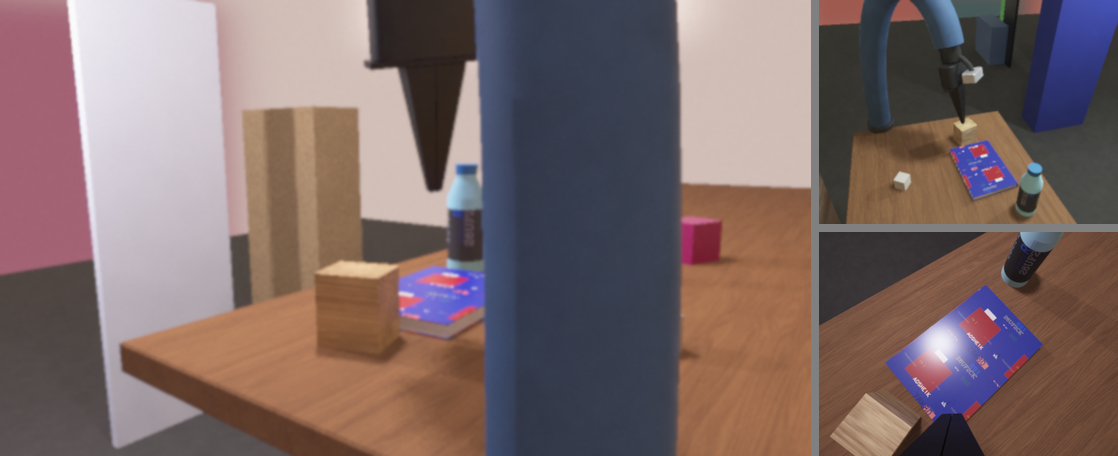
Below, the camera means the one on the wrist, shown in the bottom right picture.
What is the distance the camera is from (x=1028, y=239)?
0.704 feet

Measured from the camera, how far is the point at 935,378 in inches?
9.49

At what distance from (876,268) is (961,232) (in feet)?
2.095

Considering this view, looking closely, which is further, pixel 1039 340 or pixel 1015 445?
pixel 1039 340

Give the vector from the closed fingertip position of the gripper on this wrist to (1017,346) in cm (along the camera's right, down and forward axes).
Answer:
(8.5, -4.9, 13.9)

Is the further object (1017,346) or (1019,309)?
(1019,309)

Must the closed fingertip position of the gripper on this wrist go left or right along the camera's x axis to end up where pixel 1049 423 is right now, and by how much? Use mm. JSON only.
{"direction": "right", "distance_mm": 131}

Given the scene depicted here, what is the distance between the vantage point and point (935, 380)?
0.241 meters

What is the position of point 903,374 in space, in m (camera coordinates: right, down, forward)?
(-0.089, 0.041, 0.237)

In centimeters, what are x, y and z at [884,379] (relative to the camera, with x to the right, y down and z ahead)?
(-11.7, 5.0, 24.7)

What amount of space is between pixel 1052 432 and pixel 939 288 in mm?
281

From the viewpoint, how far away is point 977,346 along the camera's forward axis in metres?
0.258

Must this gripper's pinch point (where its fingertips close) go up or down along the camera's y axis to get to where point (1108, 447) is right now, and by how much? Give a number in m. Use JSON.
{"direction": "down", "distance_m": 0.101}

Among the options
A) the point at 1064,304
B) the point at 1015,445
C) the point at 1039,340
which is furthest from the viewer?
the point at 1064,304

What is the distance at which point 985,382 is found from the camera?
0.812 ft

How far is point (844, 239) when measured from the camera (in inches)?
45.13

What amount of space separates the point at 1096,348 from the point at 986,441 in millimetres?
233

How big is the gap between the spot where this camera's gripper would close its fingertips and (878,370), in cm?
17.0

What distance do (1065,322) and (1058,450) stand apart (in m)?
0.200

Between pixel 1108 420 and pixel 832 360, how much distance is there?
1.365 feet

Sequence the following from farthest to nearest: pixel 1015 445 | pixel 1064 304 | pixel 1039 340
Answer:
pixel 1064 304 → pixel 1039 340 → pixel 1015 445

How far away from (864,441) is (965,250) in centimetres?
31.0

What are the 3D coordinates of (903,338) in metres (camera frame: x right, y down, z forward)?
(-0.097, -0.008, 0.263)

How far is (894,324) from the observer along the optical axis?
266 mm

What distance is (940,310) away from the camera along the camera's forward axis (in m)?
0.280

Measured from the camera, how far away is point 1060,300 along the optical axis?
30.9cm
